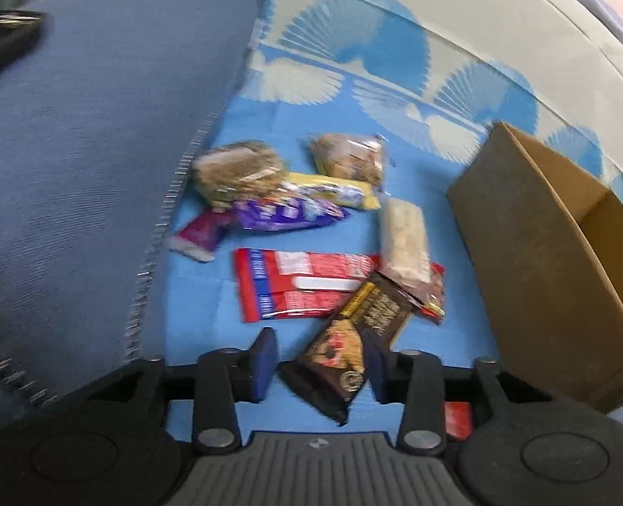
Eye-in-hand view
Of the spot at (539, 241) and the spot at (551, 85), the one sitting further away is the spot at (551, 85).
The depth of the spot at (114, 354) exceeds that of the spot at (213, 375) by 51 millimetres.
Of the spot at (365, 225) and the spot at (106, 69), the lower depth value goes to the spot at (106, 69).
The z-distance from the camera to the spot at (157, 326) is 195 millimetres.
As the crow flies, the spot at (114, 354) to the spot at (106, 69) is 134 millimetres.
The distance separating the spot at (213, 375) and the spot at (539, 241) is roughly 296 millimetres.
